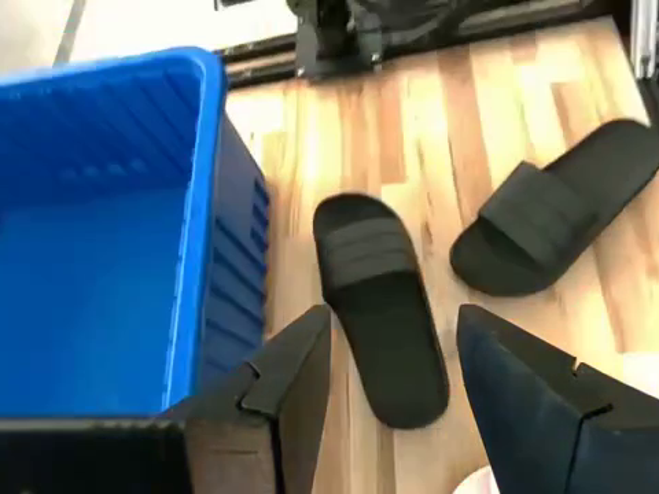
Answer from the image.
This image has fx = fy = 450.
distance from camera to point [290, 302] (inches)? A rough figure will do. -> Approximately 21 inches.
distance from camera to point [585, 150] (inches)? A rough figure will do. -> Approximately 18 inches.
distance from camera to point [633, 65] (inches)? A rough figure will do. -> Approximately 21 inches.
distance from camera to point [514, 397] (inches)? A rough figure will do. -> Approximately 3 inches.
